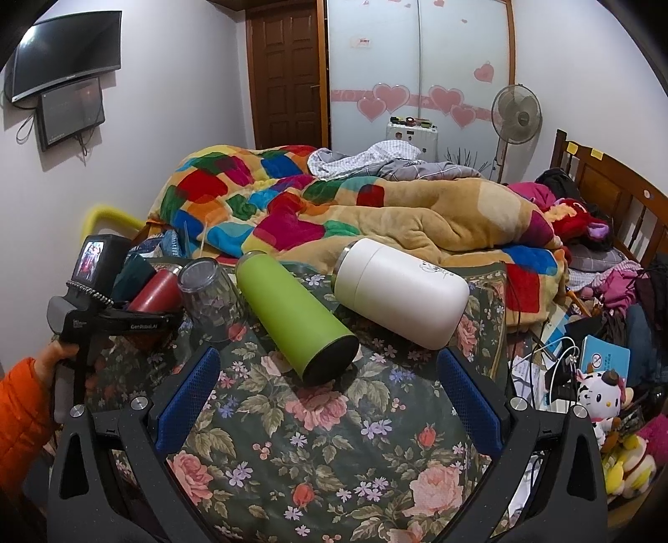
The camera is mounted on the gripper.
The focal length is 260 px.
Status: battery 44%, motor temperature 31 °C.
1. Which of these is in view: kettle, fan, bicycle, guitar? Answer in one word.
Fan
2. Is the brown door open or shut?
It is shut.
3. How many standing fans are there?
There is one standing fan.
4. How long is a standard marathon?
A standard marathon is about 42.2 kilometres long.
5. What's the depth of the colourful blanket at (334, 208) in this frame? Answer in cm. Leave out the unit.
69.0
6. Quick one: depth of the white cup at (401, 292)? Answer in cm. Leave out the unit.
23.7
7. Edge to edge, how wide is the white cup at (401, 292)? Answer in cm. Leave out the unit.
7.9
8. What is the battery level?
The battery level is 44%.
